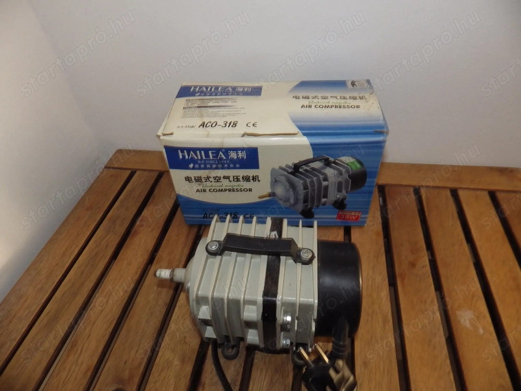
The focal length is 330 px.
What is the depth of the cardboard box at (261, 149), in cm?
48.1
